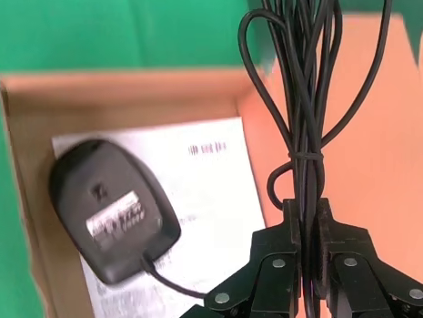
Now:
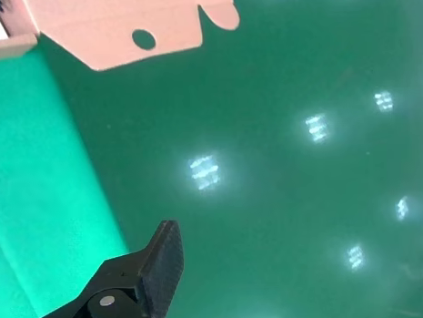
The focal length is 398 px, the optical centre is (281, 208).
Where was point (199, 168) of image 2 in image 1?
out of view
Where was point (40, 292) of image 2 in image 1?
out of view
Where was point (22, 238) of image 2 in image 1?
out of view
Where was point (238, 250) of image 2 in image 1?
out of view
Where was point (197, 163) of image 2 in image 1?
out of view
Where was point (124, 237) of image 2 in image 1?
out of view
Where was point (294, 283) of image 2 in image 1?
out of view
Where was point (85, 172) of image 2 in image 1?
out of view
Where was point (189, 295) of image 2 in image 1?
out of view
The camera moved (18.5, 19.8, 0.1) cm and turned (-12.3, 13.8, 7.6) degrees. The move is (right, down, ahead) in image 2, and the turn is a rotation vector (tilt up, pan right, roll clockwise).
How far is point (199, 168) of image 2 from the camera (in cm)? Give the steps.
Same point in image 1: out of view, so can't triangulate
Estimated depth ≈ 51.3 cm
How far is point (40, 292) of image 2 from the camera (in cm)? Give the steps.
Same point in image 1: out of view, so can't triangulate
Estimated depth ≈ 37.6 cm
